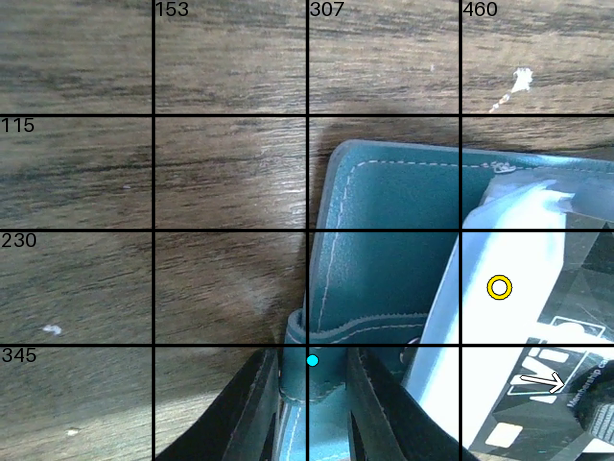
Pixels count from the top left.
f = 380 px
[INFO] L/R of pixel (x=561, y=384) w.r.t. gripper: right
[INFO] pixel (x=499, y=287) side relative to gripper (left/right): right
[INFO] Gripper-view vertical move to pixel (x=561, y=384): down
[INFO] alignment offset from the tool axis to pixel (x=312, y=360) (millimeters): 0 to the left and 9 up
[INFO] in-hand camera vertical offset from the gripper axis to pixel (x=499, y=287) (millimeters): 27 up
